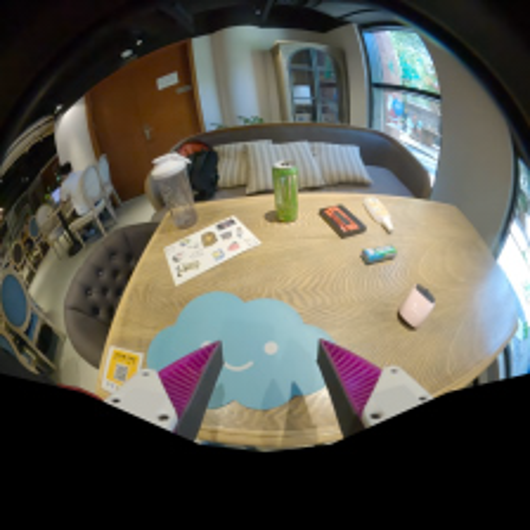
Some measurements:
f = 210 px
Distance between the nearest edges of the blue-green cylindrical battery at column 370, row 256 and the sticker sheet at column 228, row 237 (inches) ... 9.4
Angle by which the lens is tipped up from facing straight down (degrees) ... 44
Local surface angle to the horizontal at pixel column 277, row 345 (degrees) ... 1
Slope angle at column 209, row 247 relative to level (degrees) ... 1
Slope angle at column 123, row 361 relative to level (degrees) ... 1
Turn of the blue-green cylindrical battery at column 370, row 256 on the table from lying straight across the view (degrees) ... 3
